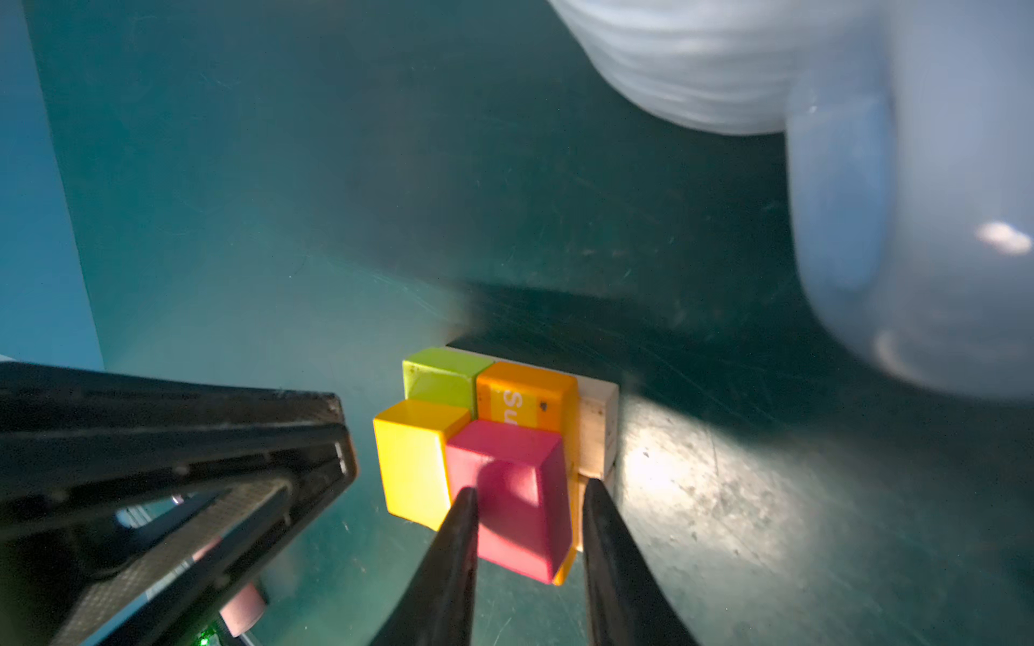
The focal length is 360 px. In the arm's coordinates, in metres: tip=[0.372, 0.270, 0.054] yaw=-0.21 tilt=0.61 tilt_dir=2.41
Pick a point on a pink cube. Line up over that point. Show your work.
Pink cube: pixel (504, 481)
Spot straight below the gripper: (516, 503)
Error right in the picture ≈ -0.001 m
Error up in the picture ≈ 0.008 m
Picture right, in the arm's axes = (cos(yaw), sin(yaw)) = (cos(-0.21), sin(-0.21)) = (0.978, -0.208)
Picture up, in the arm's axes = (-sin(yaw), cos(yaw)) = (0.208, 0.978)
Move = error right · picture right + error up · picture up = -0.001 · (0.978, -0.208) + 0.008 · (0.208, 0.978) = (0.001, 0.008) m
Target = tip + move = (0.372, 0.270) + (0.001, 0.008) = (0.373, 0.278) m
Distance to move = √(0.001² + 0.008²) = 0.008 m
Lined up before moving (within 0.02 m)? 0.008 < 0.02, so yes
